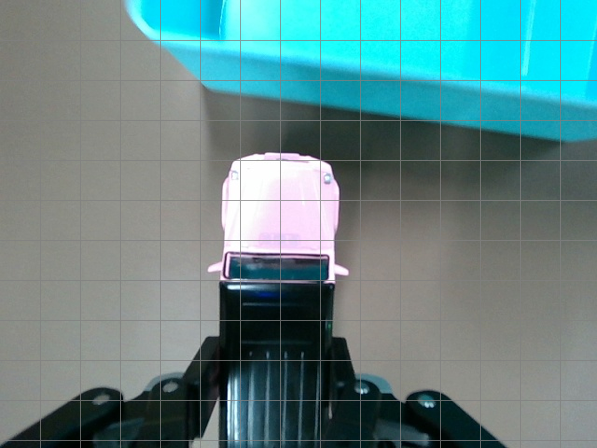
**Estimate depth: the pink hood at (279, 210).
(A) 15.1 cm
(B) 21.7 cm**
A

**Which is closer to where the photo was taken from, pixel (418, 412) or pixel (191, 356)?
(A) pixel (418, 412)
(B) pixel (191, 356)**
A

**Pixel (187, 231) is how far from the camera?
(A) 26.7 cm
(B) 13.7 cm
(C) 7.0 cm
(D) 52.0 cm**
A

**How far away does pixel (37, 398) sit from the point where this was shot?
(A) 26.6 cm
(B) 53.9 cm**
A

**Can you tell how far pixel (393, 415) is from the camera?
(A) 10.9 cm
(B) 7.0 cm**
A

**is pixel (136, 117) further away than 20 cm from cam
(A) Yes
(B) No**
A

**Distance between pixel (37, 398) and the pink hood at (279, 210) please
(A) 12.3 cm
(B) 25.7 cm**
B

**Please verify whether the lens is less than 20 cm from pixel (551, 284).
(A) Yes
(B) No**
B

